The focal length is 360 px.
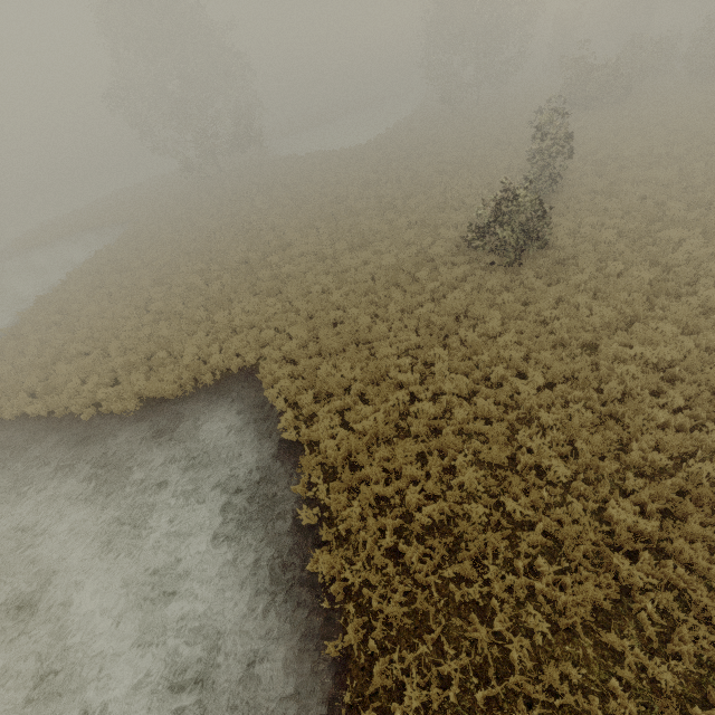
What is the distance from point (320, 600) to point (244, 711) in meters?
2.10

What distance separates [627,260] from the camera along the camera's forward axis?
42.1 ft

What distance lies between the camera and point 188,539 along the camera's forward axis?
883 cm

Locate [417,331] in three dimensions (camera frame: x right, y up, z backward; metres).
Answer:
(2.14, 0.94, -12.81)

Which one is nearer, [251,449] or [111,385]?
[251,449]

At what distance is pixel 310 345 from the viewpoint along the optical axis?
1302cm

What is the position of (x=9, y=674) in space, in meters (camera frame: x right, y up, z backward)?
(-7.29, -6.63, -7.48)

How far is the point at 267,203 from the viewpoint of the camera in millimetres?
28891

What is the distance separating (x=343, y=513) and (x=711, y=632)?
20.7ft

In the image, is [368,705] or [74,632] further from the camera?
[74,632]

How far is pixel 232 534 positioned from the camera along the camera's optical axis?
861cm

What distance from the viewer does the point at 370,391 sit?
10.3 m

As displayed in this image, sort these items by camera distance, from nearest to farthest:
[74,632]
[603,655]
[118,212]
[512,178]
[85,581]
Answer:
[603,655], [74,632], [85,581], [512,178], [118,212]

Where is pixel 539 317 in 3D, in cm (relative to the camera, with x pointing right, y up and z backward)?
(580, 127, -1142)

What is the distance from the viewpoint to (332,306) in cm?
1459

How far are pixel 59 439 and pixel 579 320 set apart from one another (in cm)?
1780

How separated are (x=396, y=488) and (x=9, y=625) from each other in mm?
9439

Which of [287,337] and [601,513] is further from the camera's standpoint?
[287,337]

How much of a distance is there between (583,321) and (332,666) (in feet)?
35.8

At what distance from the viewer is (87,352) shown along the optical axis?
54.8 ft

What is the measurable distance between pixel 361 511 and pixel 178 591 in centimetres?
442

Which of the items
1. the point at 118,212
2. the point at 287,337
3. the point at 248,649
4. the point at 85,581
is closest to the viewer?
the point at 248,649
